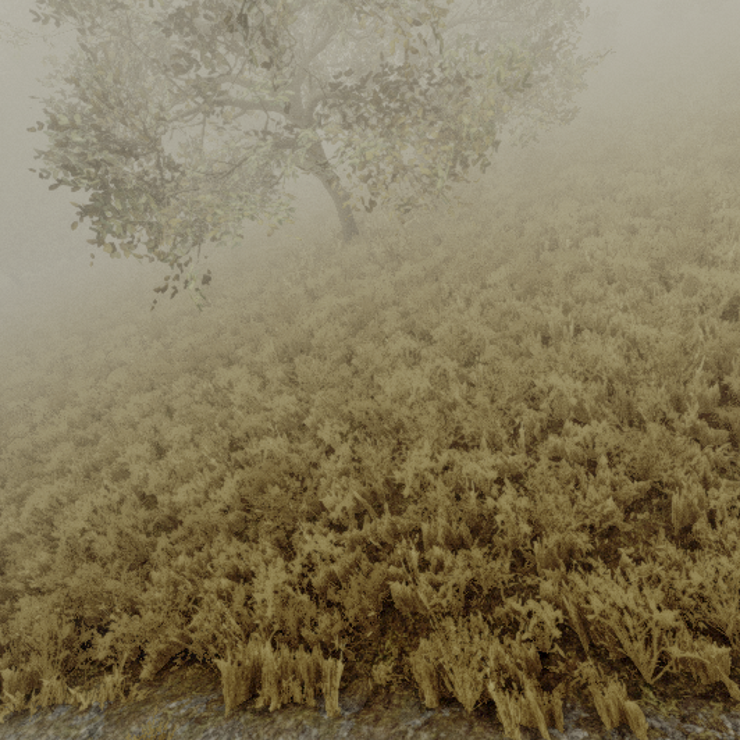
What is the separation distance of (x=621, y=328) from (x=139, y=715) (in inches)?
258

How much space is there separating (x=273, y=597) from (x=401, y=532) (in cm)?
143

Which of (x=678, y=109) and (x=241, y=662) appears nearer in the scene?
(x=241, y=662)

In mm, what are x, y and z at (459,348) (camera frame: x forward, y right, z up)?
(6508, 1294, 317)

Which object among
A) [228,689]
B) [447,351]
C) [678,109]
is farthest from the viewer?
[678,109]

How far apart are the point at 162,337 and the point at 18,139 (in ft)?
93.1

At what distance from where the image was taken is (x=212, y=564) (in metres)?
5.18

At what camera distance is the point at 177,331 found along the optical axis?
12.2 meters

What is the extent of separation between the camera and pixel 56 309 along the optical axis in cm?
2055

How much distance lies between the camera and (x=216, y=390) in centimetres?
875

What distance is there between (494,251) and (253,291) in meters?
6.77

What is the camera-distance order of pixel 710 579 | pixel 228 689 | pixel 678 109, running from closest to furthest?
pixel 710 579 → pixel 228 689 → pixel 678 109

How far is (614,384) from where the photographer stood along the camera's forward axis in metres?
4.89

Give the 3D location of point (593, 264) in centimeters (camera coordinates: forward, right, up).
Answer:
(775, 381, 180)

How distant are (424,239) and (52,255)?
3304 cm

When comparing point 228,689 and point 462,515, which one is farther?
point 462,515

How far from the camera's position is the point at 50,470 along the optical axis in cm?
768

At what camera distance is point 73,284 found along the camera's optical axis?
86.7 ft

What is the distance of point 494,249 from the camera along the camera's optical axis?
29.4ft

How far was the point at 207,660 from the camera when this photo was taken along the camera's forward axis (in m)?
4.23

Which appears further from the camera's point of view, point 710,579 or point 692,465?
point 692,465
